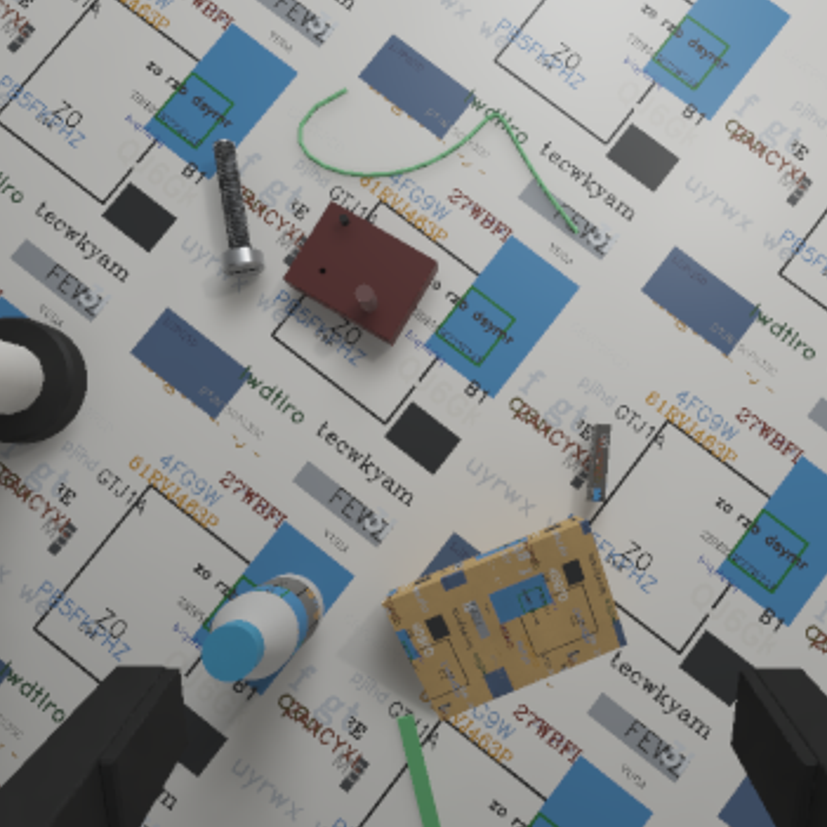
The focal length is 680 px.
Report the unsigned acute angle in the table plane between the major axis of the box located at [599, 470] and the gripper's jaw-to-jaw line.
about 85°

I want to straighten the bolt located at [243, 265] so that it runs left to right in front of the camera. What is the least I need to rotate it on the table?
about 80°

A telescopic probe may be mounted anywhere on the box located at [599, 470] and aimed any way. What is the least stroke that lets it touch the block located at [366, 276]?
about 15.6 centimeters

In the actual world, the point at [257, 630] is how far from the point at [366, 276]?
about 24.8 centimeters

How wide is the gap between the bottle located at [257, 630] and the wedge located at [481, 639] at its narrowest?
about 4.9 centimeters

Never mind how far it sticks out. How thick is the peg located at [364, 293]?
about 1.2 centimeters

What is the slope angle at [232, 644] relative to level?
about 0°

